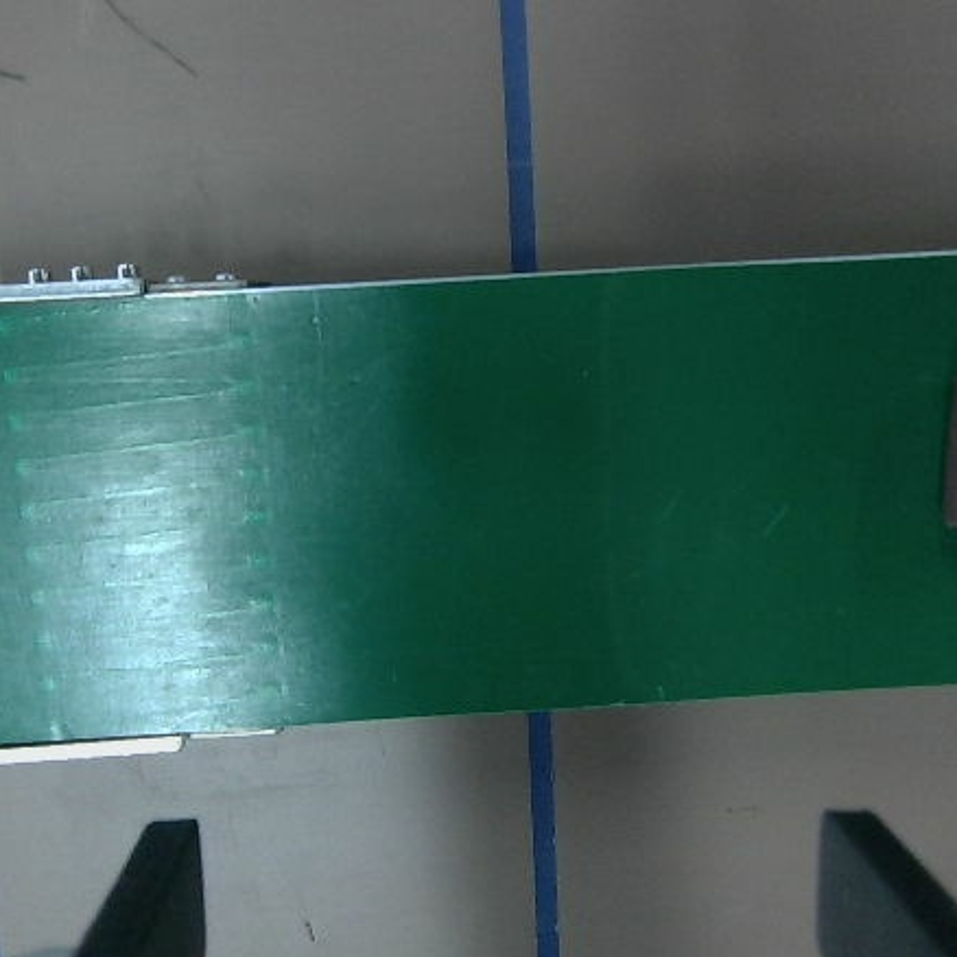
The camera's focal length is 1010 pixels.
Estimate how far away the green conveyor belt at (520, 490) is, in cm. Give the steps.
Physical size: about 14.8 cm
Endpoints: (509, 277), (533, 709)
Size in the image = sqrt((533 - 509)^2 + (709 - 277)^2) = 433 px
Distance from the camera = focal length * physical size / size in the image = 1010 * 14.8 / 433 = 34.5 cm
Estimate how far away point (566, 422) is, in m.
0.340
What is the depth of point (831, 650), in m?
0.352
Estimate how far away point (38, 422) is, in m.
0.332
